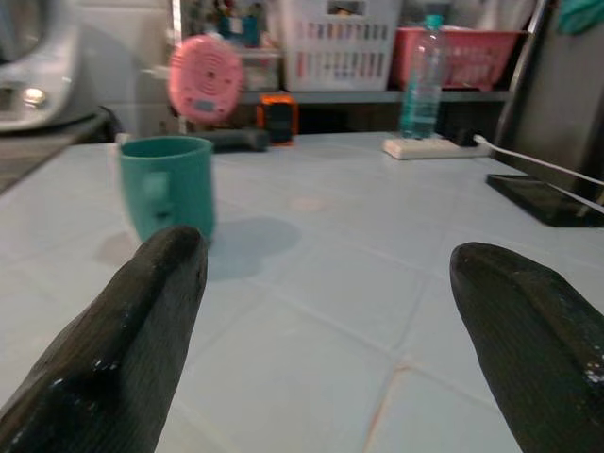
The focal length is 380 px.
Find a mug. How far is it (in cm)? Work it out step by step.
Location: (168, 189)
Edges: (121, 189), (213, 189)
Size in the image = 213 − 121 = 92 px
Actual size ≈ 7.6 cm
Distance = focal length × actual size ÷ size in the image = 380 × 7.6 ÷ 92 = 31.4 cm
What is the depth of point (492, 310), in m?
0.080
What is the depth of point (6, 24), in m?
0.739
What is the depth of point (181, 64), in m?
0.653
